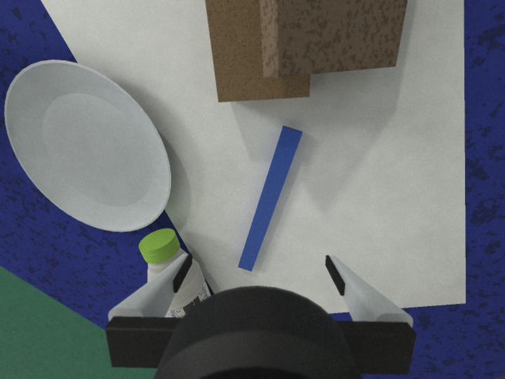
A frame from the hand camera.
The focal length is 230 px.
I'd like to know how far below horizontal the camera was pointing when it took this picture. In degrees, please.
Approx. 61 deg
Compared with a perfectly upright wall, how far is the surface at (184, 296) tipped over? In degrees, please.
Approx. 46 deg
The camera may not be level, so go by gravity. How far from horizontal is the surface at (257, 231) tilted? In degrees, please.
Approx. 0 deg
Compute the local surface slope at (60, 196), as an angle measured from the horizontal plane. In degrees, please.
Approx. 27 deg
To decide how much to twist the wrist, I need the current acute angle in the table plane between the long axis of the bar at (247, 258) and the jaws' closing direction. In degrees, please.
Approx. 75 deg
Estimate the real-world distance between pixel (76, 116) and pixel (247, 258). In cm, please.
Approx. 18.1 centimetres
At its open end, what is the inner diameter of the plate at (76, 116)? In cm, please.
Approx. 13.6 centimetres
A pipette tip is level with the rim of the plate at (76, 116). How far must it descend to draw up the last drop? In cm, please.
Approx. 1.0 centimetres
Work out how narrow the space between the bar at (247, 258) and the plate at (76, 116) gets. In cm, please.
Approx. 6.9 centimetres
